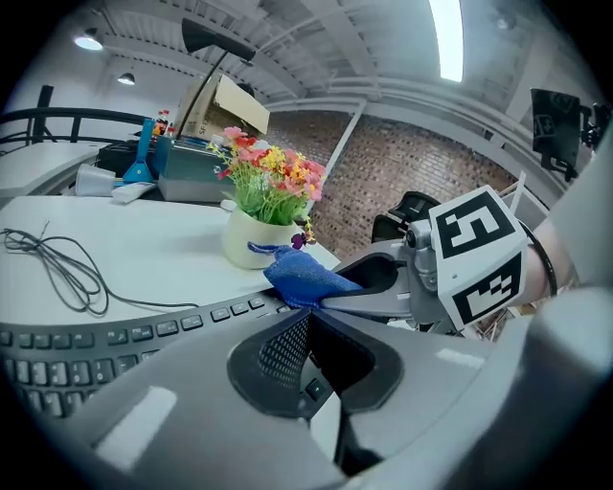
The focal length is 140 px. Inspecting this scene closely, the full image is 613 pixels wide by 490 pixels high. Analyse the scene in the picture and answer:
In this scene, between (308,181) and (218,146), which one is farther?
(218,146)

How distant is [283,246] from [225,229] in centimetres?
11.6

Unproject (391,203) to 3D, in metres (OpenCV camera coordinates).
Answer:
(1.072, -0.494, 1.689)

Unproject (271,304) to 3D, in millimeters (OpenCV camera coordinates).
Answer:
(-39, 68, 146)

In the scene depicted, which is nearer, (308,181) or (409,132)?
(308,181)

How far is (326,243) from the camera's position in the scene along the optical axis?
227.4 cm

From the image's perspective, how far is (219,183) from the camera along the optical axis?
33.3 centimetres

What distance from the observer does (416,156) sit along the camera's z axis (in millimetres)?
1446

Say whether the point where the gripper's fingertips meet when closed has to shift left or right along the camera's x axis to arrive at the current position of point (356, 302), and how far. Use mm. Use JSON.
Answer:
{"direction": "right", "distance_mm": 38}

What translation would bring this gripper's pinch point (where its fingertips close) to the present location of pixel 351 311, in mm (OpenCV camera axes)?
(32, 13, 16)

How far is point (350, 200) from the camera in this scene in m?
2.031

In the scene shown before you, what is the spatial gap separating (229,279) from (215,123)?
0.723m

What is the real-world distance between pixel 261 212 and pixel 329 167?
7.349 ft

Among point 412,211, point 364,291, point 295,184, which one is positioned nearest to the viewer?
point 364,291

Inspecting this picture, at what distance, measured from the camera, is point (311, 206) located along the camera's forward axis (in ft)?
7.782

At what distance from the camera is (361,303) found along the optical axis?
0.408 ft

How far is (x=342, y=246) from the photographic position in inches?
83.32

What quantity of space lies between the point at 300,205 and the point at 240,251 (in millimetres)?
111

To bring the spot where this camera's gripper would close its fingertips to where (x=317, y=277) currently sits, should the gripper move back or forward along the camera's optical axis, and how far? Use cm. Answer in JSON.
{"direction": "forward", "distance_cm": 3.9}

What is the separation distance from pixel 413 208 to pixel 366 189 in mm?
1355

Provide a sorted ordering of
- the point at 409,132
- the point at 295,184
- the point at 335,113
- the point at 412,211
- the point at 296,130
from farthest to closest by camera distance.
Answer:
the point at 296,130, the point at 335,113, the point at 409,132, the point at 412,211, the point at 295,184

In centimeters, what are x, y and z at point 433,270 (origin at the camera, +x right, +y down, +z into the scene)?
(10.0, 2.3, 9.4)

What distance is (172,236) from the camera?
0.180m

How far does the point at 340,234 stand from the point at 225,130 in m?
2.084

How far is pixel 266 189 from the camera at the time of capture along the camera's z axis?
189 millimetres

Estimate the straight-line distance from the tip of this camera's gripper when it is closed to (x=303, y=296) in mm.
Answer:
46

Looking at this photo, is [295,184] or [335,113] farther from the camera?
[335,113]
